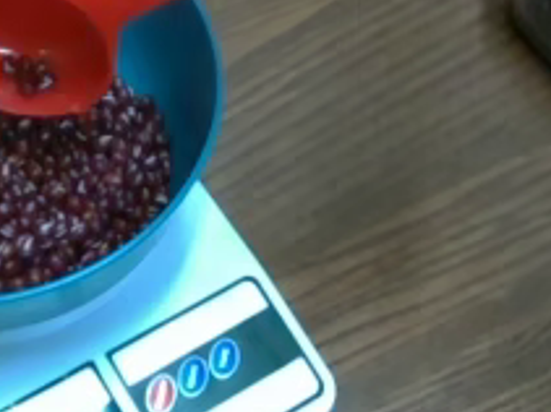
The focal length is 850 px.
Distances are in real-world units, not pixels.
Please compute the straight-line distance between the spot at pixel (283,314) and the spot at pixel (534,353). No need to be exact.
~11 cm
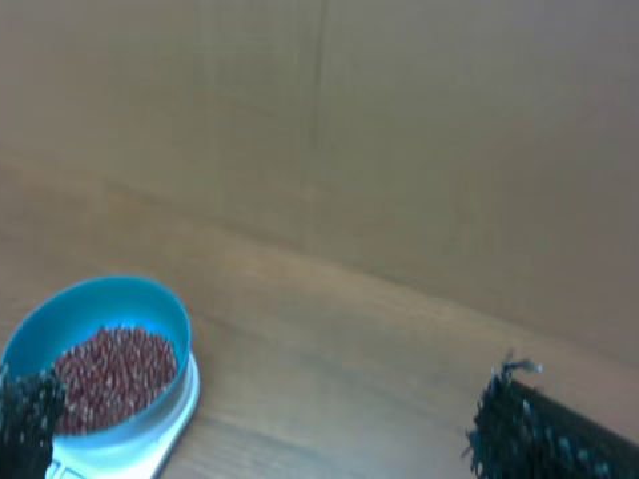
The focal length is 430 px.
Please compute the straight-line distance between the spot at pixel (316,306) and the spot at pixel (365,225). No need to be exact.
~12 cm
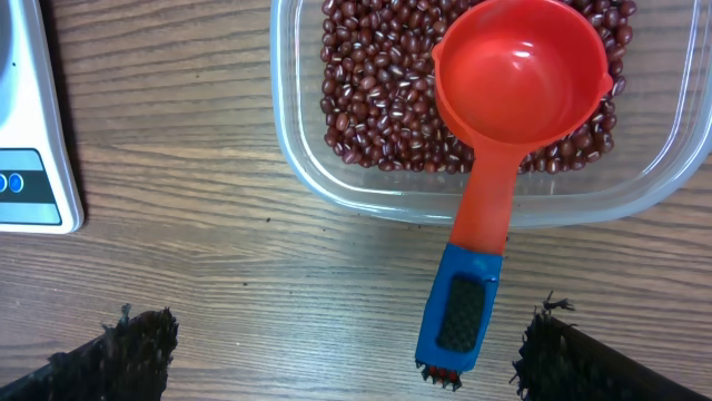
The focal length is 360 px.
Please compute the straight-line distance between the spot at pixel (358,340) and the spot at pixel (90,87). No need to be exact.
~25 cm
